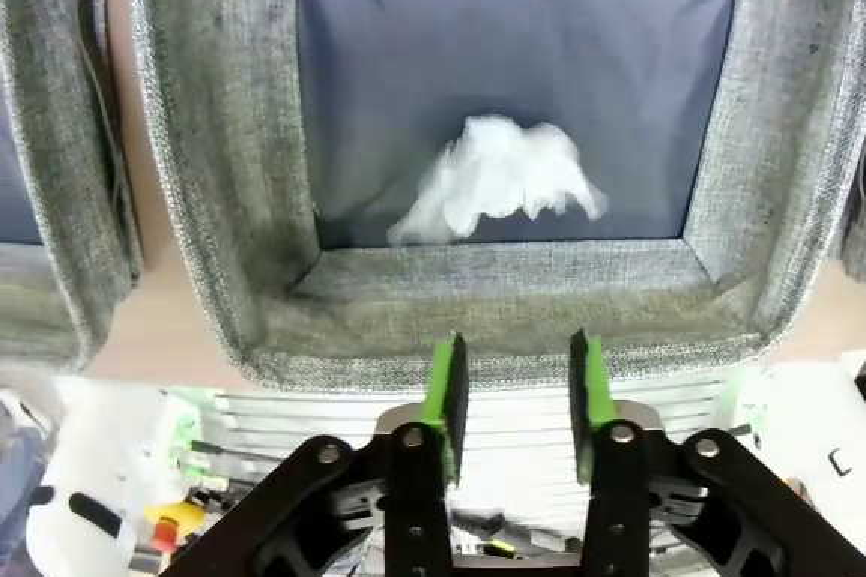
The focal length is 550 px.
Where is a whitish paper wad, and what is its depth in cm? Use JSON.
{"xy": [502, 179], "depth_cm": 26.7}
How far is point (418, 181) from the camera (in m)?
0.270
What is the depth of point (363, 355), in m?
0.256
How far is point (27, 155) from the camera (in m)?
0.157
